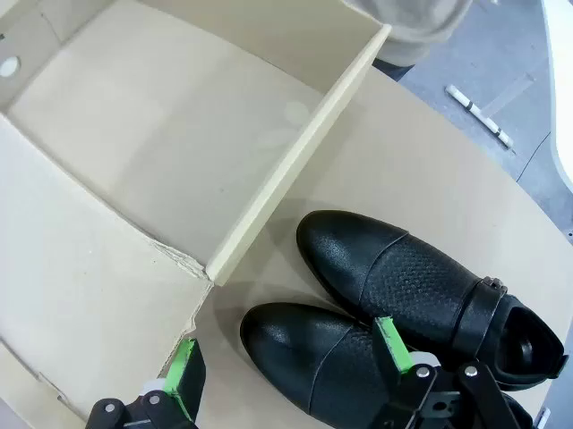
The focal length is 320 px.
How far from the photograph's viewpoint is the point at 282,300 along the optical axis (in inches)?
10.40

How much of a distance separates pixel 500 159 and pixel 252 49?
1604mm

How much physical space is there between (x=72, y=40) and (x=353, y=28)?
32.2 cm

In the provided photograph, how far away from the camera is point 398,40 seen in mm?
426

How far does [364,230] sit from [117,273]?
17.9 centimetres

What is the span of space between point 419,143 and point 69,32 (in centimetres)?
42.3

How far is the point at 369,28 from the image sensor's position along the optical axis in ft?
0.670

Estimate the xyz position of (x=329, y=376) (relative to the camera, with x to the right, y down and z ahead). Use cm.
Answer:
(3.0, 11.0, 21.2)

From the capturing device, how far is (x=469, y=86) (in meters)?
1.488

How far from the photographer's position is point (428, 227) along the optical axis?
30.0 cm

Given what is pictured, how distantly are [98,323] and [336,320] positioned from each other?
6.41 inches

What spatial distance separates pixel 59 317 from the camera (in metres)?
0.165

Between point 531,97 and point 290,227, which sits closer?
point 290,227

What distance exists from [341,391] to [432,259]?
12.2cm

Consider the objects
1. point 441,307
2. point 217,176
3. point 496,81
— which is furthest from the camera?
point 496,81

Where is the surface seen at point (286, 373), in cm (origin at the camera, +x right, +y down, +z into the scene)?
(0.0, 10.9, 21.7)

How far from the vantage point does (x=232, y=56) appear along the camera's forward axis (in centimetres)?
30.7

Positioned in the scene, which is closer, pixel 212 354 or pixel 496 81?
pixel 212 354

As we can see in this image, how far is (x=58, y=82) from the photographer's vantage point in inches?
10.71

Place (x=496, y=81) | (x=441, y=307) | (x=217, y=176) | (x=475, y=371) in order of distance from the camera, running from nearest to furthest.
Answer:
(x=475, y=371) → (x=441, y=307) → (x=217, y=176) → (x=496, y=81)

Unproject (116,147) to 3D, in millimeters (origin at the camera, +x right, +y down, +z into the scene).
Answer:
(-157, -68, 268)

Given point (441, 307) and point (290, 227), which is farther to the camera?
point (290, 227)

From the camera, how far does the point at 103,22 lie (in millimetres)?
296
